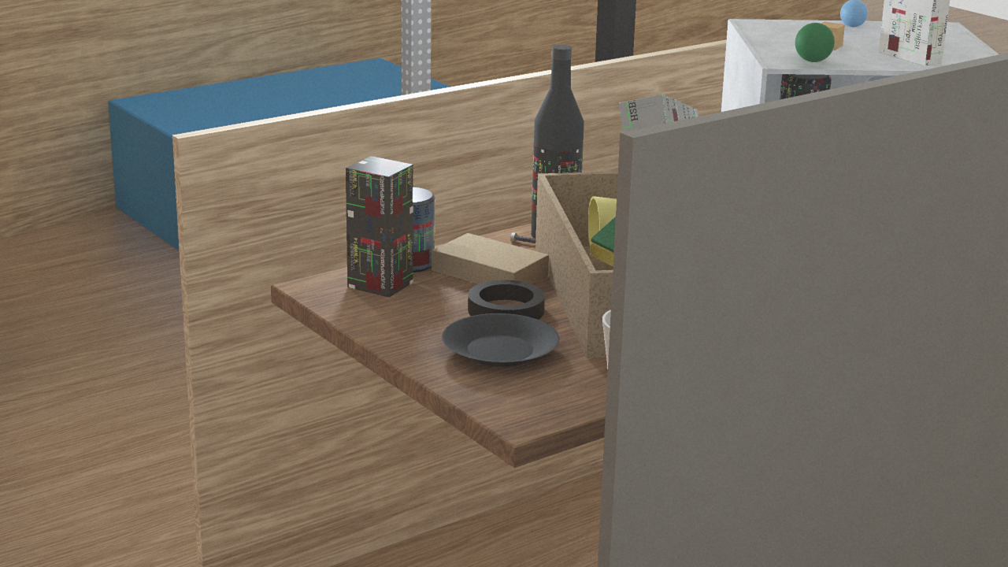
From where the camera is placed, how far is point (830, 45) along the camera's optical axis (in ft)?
7.564

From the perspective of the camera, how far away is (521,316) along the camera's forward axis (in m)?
2.171

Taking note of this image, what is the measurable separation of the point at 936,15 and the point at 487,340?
0.808 m

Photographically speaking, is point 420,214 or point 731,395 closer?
point 731,395

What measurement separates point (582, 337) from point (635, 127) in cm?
29.4

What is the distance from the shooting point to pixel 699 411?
175.7 centimetres

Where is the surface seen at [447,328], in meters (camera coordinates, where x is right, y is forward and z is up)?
(-0.075, 2.128, -0.060)

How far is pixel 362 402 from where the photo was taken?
2.823m

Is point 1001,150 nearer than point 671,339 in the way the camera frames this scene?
No

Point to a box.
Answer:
(379, 225)

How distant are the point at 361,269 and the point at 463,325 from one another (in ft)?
0.696

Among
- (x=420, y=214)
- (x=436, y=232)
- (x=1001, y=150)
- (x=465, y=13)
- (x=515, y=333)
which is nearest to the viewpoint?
(x=1001, y=150)

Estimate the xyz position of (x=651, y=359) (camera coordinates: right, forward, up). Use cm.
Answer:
(15.5, 168.3, -8.0)

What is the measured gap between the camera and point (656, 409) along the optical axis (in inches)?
67.45

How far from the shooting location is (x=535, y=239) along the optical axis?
2461mm

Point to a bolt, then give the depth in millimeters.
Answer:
(523, 239), 2476 millimeters

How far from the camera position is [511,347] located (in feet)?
6.949

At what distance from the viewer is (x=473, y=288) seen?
225.0 centimetres

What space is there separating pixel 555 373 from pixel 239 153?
73.4 cm
